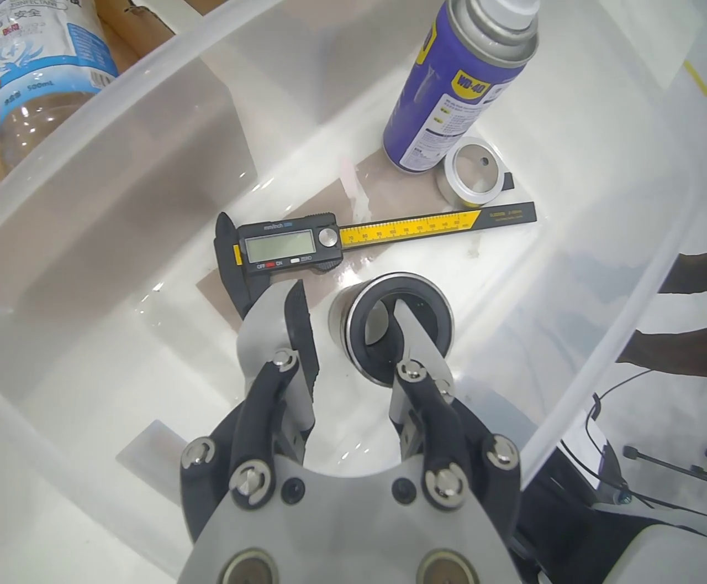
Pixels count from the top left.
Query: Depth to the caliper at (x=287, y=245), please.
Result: The depth is 0.158m.
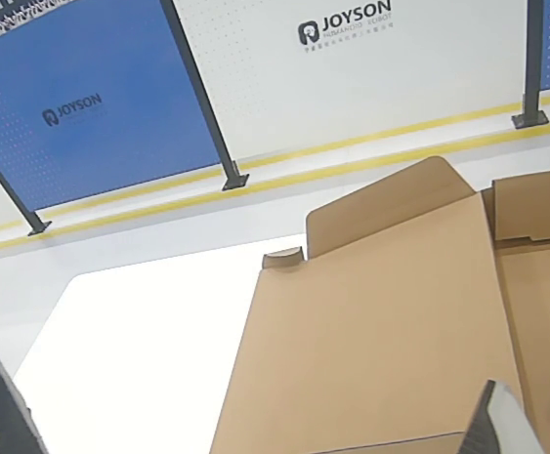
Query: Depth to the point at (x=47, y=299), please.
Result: The depth is 2.463m.
